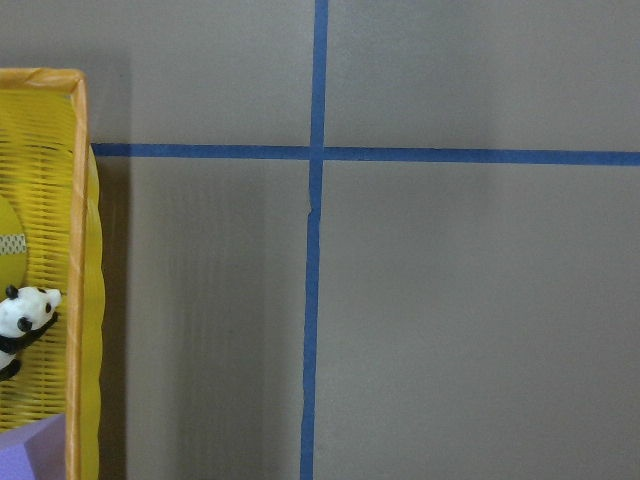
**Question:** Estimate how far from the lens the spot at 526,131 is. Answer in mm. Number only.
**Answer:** 342

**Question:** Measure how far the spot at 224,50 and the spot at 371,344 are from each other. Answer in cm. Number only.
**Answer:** 25.1

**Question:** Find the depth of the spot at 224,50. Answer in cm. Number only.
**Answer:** 35.5

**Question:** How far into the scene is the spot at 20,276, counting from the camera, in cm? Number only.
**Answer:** 35.6

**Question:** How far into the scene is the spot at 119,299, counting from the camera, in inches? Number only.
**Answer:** 14.2

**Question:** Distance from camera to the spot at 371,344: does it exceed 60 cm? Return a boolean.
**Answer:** False

